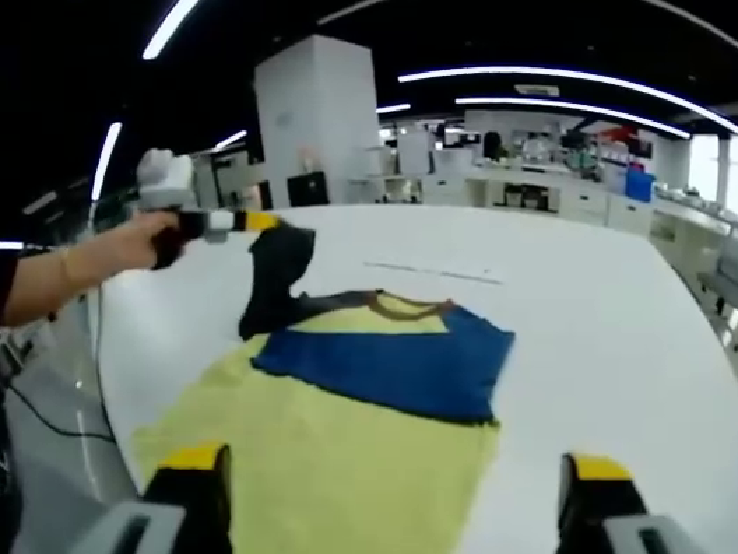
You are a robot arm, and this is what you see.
[request] Where along the depth axis is the point at (327, 148), counting from the camera?
Options: 484.1 centimetres | 276.8 centimetres | 846.6 centimetres
[reply] 276.8 centimetres
[request] Depth estimate for the point at (541, 378), please.
Options: 26.6 centimetres | 99.8 centimetres | 13.7 centimetres | 51.5 centimetres
[reply] 26.6 centimetres
[request] what depth is the point at (362, 129) at
Options: 312.3 centimetres | 668.1 centimetres
[reply] 312.3 centimetres
